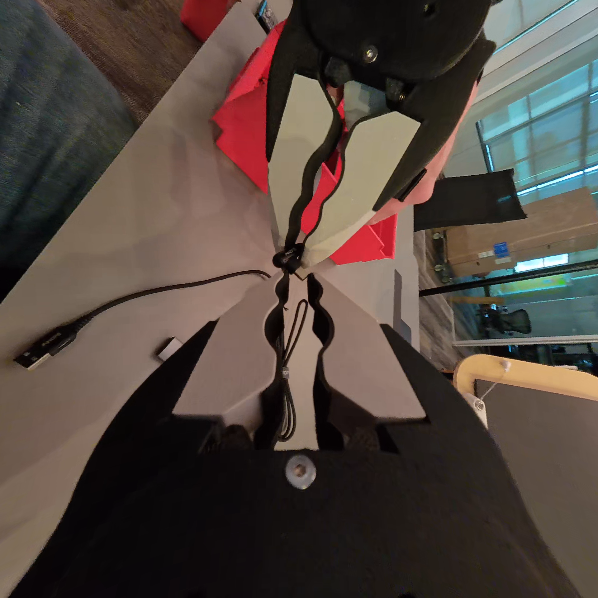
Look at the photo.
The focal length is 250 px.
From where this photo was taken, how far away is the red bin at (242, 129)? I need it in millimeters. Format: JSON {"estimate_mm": 273}
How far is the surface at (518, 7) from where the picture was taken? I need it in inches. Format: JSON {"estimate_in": 128.3}
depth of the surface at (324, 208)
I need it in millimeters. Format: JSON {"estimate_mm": 134}
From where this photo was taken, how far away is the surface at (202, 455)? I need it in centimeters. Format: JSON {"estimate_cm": 5.2}
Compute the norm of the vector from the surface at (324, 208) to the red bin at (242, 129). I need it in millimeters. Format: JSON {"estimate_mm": 208}
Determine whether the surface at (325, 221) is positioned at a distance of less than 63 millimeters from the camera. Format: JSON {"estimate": false}
